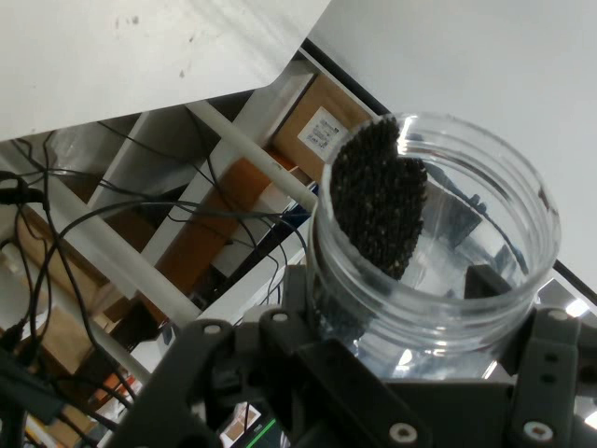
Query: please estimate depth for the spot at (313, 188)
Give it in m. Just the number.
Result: 1.486
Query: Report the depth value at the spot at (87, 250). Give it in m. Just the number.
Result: 1.536
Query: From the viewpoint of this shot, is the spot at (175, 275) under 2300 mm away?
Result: yes
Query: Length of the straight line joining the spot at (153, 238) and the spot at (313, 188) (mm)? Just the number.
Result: 433
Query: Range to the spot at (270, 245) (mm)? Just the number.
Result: 1384
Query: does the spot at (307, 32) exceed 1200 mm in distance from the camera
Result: no
